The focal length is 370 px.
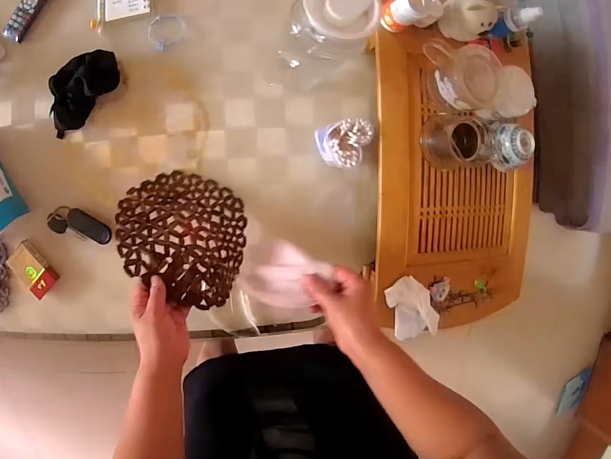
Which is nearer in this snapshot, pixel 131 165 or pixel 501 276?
pixel 131 165

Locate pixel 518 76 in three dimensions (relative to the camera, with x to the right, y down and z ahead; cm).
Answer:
(32.4, -22.1, 45.3)

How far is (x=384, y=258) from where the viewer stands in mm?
567

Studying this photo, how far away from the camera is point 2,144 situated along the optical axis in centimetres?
44.8

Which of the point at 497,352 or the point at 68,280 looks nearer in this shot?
the point at 68,280

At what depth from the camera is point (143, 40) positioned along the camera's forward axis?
466 mm

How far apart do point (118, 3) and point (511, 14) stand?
2.040ft

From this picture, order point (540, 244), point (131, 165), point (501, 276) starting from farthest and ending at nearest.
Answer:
point (540, 244), point (501, 276), point (131, 165)

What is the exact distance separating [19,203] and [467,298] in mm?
782

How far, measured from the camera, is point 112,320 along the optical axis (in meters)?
0.54

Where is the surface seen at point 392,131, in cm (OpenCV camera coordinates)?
(12.9, -14.2, 52.3)

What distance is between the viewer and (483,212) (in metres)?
0.59

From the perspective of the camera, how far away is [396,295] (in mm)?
564

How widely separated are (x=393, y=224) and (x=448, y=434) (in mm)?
317

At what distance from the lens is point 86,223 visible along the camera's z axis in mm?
503

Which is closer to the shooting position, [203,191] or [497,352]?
[203,191]

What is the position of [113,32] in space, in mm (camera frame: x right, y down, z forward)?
(-291, -299, 451)

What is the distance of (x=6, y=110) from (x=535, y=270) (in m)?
1.77

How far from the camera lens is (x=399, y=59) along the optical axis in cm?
49.9

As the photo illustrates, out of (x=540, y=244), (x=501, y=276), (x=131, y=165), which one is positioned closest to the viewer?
(x=131, y=165)

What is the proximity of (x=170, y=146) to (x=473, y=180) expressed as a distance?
19.30 inches

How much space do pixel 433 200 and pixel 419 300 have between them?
0.16 meters

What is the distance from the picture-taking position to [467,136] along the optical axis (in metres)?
0.55
